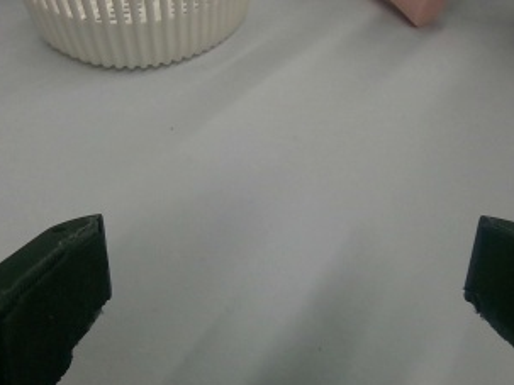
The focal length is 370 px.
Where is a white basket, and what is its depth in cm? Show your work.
Pixel: (150, 33)
Endpoints: (41, 33), (228, 33)
Size in pixels = 228 − 41 = 187 px
Actual size ≈ 11.3 cm
Depth = focal length × actual size / size in pixels = 370 × 11.3 / 187 = 22.4 cm
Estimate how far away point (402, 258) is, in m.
0.168
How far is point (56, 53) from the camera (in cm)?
23.1
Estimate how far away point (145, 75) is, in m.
0.226
